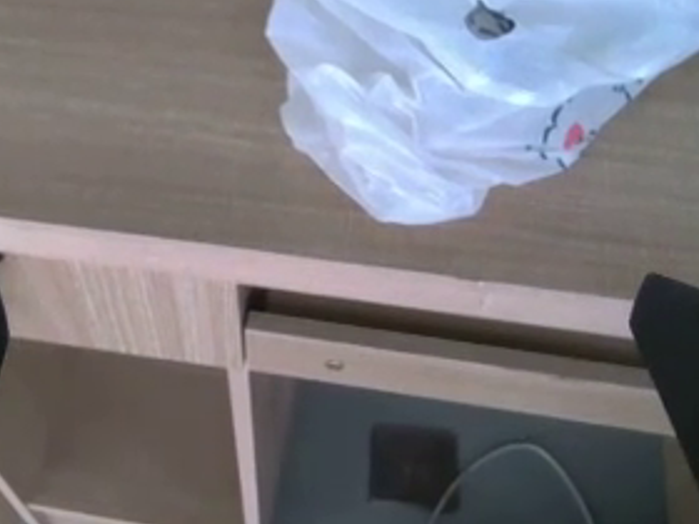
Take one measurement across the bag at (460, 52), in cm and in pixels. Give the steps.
Actual size ~ 18.2 cm
Edges: (278, 52), (697, 52)
Size in pixels = 697 - 278 = 419 px
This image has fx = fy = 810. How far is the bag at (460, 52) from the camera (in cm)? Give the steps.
Distance = focal length * actual size / size in pixels = 810 * 18.2 / 419 = 35.2 cm
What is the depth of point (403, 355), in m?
0.478
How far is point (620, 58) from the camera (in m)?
0.328
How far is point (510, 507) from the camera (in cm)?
104.7
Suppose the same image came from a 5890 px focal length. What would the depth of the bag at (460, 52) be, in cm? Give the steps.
Distance = focal length * actual size / size in pixels = 5890 * 18.2 / 419 = 255.8 cm
